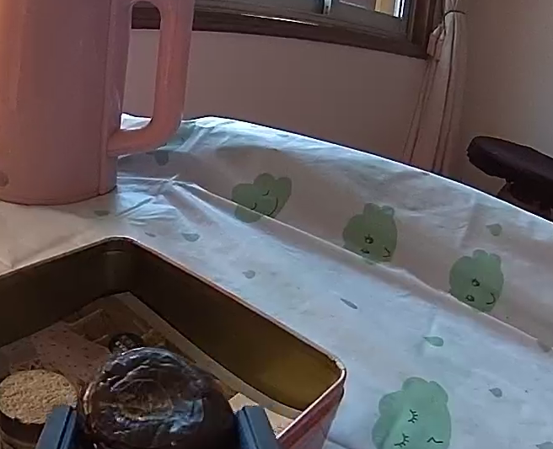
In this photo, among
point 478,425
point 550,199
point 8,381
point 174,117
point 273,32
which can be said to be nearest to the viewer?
point 8,381

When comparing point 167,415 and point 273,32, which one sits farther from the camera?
point 273,32

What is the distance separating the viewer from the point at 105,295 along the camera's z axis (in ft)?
0.924

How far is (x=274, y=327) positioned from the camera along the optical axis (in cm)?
22.6

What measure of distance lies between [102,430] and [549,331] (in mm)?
355

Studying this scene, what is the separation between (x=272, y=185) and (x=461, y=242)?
0.163 meters

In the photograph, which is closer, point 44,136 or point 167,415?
point 167,415

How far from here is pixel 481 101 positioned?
2.354 meters

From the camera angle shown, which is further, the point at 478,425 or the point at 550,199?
the point at 550,199

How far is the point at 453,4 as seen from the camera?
2085mm

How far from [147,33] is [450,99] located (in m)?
1.518

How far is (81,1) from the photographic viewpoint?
34.7 cm

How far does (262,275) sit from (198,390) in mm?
236

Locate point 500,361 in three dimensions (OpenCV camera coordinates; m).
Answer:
(0.153, 0.084, 0.314)

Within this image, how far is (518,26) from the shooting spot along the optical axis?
7.097 ft

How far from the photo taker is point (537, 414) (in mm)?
272

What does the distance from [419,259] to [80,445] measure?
0.334 meters

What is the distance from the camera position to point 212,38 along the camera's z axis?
1.387 metres

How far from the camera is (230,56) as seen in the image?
1.461 meters

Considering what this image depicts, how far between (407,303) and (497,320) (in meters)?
0.077

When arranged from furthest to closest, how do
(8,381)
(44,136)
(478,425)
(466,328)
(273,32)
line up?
(273,32)
(44,136)
(466,328)
(478,425)
(8,381)

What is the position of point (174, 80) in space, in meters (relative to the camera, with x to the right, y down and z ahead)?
(-0.077, -0.116, 0.398)

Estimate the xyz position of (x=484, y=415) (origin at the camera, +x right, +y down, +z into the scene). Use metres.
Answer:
(0.122, 0.101, 0.262)
